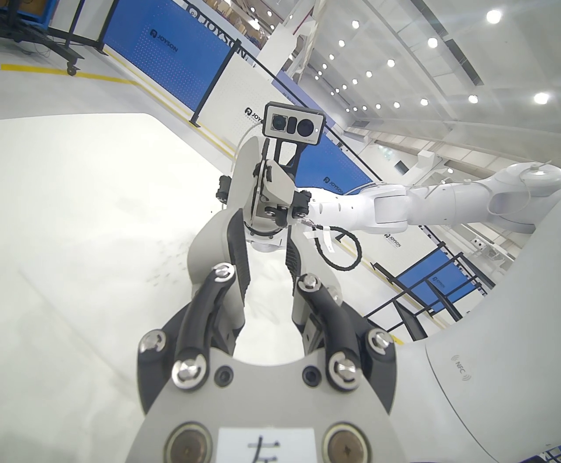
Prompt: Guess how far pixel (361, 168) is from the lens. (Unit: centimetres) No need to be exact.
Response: 307

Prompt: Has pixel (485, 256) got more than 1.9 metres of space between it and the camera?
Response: yes

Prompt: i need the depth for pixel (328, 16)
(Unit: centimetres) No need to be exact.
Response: 491

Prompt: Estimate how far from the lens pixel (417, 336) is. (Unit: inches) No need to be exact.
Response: 68

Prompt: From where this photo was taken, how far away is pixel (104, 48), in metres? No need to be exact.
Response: 2.41

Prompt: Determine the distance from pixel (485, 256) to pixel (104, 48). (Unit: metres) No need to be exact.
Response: 7.55

